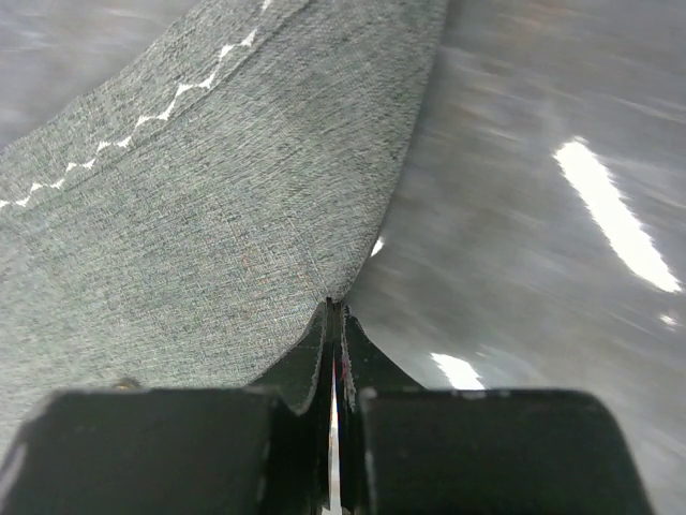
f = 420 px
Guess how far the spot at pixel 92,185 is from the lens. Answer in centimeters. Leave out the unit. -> 16.9
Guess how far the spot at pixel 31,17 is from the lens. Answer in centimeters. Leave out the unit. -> 16.0
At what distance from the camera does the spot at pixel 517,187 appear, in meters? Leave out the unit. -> 0.122
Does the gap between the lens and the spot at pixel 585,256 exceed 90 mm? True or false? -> true
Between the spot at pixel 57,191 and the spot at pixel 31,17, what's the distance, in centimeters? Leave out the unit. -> 6.6
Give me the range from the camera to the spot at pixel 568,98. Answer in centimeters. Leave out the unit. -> 11.2
